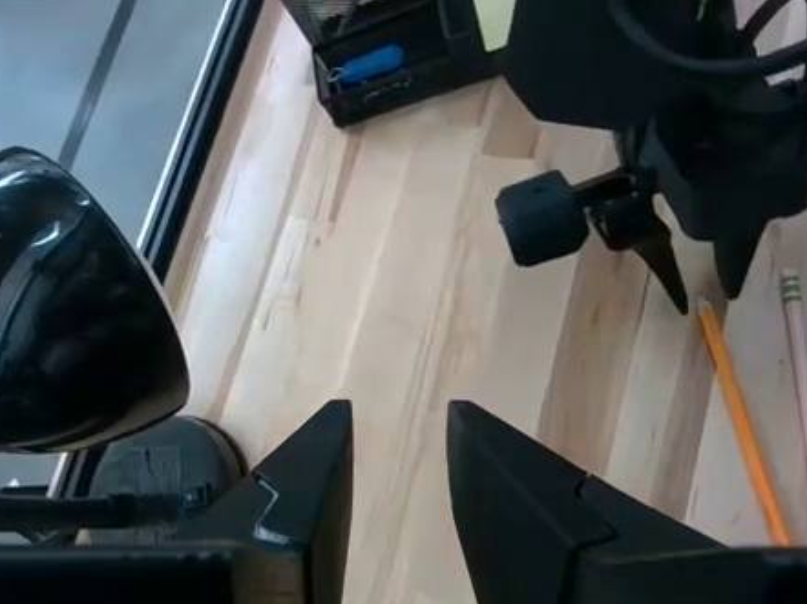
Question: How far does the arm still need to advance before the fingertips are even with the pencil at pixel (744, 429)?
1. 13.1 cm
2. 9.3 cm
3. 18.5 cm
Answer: 3.

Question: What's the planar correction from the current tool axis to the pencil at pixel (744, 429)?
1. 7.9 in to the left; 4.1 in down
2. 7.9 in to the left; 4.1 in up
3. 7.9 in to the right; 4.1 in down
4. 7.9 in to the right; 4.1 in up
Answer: 3.

